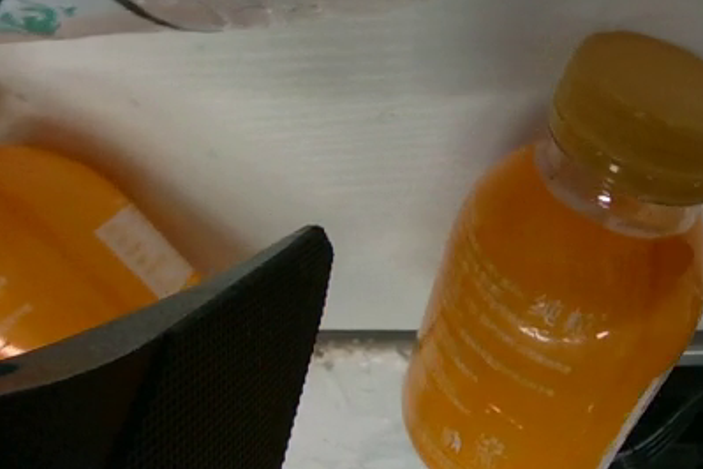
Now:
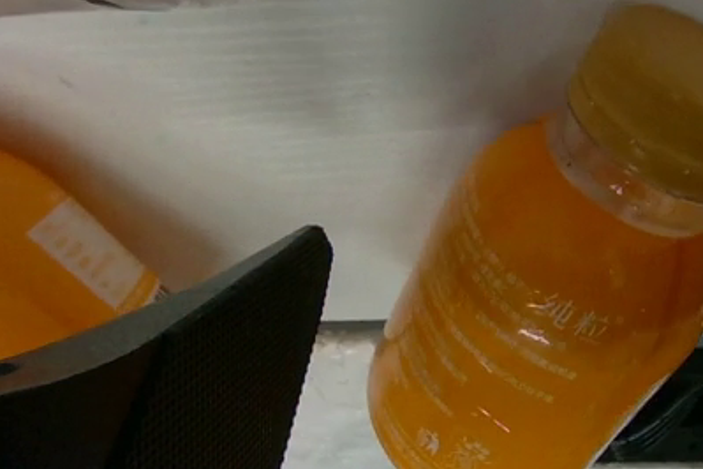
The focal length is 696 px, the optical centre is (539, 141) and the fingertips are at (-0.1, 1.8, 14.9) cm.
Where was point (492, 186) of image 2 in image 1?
[488, 202]
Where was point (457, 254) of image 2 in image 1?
[461, 264]
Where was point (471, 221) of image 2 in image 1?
[471, 234]
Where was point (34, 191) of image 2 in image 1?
[101, 196]
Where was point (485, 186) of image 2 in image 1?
[482, 202]
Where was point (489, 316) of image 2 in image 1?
[490, 318]
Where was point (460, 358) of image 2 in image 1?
[470, 359]
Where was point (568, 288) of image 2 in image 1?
[555, 289]
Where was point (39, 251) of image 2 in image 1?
[104, 248]
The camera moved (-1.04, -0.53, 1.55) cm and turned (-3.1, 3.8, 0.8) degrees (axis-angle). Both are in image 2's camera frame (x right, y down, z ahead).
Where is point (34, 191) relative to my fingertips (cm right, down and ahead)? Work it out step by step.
Match in image 1: (101, 196)
Lens distortion: small
Without the rotation = (101, 196) rotated by (3.1, -3.8, -0.8) degrees = (36, 167)
Parallax in y = 167 - 191 = -24 px
Pixels from centre = 167 - 141 = 26 px
Depth = (focal length * move down - pixels from centre * move ahead) / parallax = (696 * (-0.53) - 26 * 1.55) / (-24) = (-368.88 - 40.3) / (-24) = -409.18 / (-24) = 17.0 cm
Right of the camera ~ -12.5 cm
Down from the camera ~ 1.2 cm
Offset = (right, down, depth) - fingertips = (-12.5, 1.2, 17.0) - (-0.1, 1.8, 14.9) = (-12.4, -0.6, 2.1) cm
If I closed now, would that point be between the fingertips? no
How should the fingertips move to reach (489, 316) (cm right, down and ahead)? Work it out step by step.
Match in image 1: (490, 318)
Lens distortion: small
Without the rotation = (490, 318) rotated by (3.1, -3.8, -0.8) degrees = (446, 280)
Parallax in x = 446 - 489 = -43 px
Pixels from centre = 446 - 539 = -93 px
Depth = (focal length * move right - pixels from centre * move ahead) / parallax = (696 * (-1.04) - (-93) * 1.55) / (-43) = (-723.84 - (-144.15)) / (-43) = -579.69 / (-43) = 13.5 cm
Right of the camera = (x - centre x) * depth / focal length = (489 - 539) * 13.5 / 696 = -1.0 cm
Down from the camera = (y - centre y) * depth / focal length = (316 - 141) * 13.5 / 696 = 3.4 cm
Offset = (right, down, depth) - fingertips = (-1.0, 3.4, 13.5) - (-0.1, 1.8, 14.9) = (-0.9, 1.6, -1.4) cm
If I closed now, would that point be between the fingertips? yes
